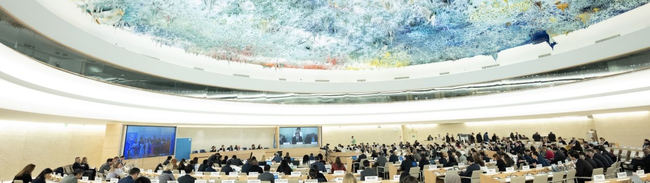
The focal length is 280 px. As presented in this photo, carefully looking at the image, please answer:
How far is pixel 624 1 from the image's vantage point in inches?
340

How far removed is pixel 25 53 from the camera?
20.2ft

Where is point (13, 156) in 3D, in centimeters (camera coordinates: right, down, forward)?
(-1074, 225, 959)

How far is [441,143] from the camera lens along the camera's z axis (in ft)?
66.4

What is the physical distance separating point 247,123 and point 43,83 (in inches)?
385

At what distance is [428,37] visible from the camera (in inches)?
445

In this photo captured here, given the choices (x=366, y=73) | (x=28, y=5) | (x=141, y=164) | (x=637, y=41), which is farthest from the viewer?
(x=366, y=73)

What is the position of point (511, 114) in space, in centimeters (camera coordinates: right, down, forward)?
(1019, 126, 1523)

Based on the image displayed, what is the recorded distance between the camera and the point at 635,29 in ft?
34.3

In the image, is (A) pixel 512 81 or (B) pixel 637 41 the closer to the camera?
(B) pixel 637 41

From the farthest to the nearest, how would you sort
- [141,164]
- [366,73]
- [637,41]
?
[366,73] > [141,164] > [637,41]

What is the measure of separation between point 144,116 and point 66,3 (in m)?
5.56

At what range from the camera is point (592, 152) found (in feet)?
25.7

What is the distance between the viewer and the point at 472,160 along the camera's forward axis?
7.81m

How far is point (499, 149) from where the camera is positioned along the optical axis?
1291cm

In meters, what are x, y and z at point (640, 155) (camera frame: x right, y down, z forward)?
(10.86, 2.21, 9.57)

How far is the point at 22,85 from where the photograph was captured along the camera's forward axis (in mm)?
6633

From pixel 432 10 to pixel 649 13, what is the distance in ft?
25.4

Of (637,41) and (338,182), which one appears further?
(637,41)

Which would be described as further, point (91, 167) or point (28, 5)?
point (91, 167)

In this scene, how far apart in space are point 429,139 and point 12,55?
70.3 feet

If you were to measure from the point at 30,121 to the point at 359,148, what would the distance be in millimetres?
15054

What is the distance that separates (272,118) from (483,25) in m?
12.0
